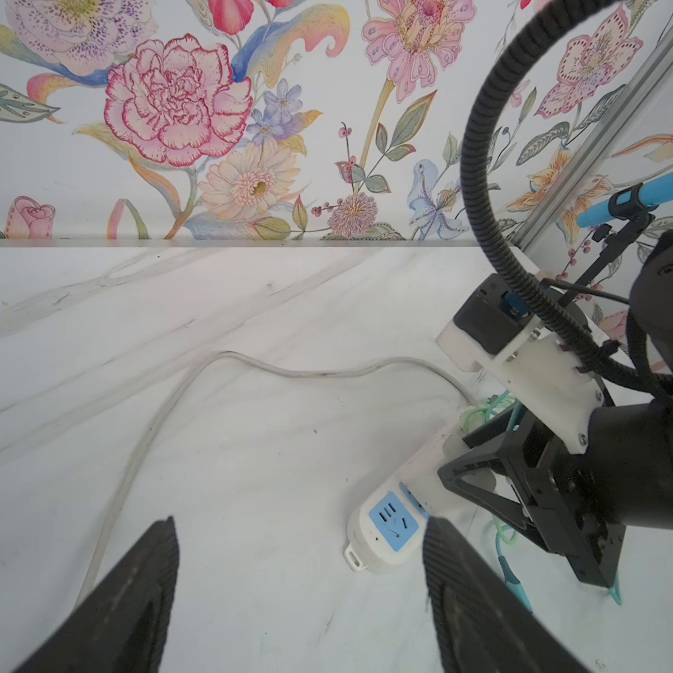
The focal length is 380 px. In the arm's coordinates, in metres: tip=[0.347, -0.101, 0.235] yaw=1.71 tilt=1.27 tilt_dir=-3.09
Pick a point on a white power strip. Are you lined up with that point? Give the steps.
White power strip: pixel (385, 529)
Where the gripper would land, going straight down: (209, 660)
Offset right in the image ≈ 0.124 m
Offset up in the image ≈ 0.077 m
Image right, in the arm's axes = (cos(yaw), sin(yaw)) = (cos(1.71), sin(1.71)) = (-0.139, 0.990)
Image up, in the arm's axes = (-sin(yaw), cos(yaw)) = (-0.990, -0.139)
Move = offset right × image right + offset up × image up = 0.124 × (-0.139, 0.990) + 0.077 × (-0.990, -0.139) = (-0.093, 0.112) m
Goal = tip + move = (0.347, -0.101) + (-0.093, 0.112) = (0.254, 0.011) m
Distance to move = √((-0.093)² + 0.112²) = 0.146 m
Lined up (within 0.02 m)? 0.146 ≥ 0.02, so no
